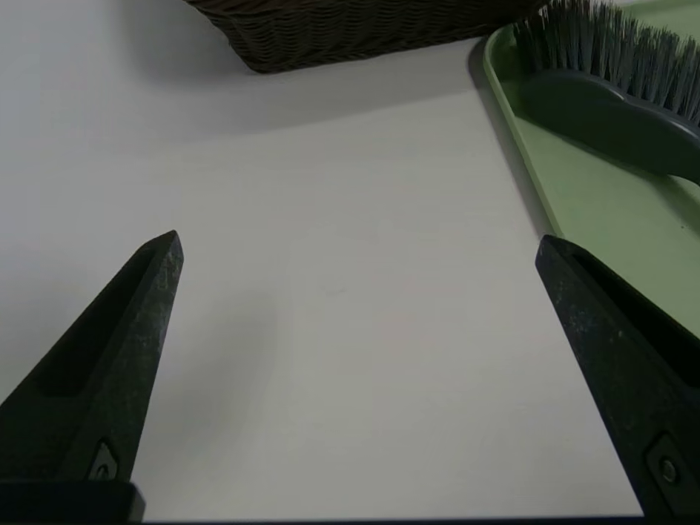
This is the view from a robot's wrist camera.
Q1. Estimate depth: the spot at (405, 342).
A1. Its depth is about 290 mm.

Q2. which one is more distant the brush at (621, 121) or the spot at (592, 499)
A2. That's the brush at (621, 121).

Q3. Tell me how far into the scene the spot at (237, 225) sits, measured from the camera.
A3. Depth: 314 mm.

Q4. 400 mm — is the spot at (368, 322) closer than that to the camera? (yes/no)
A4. Yes

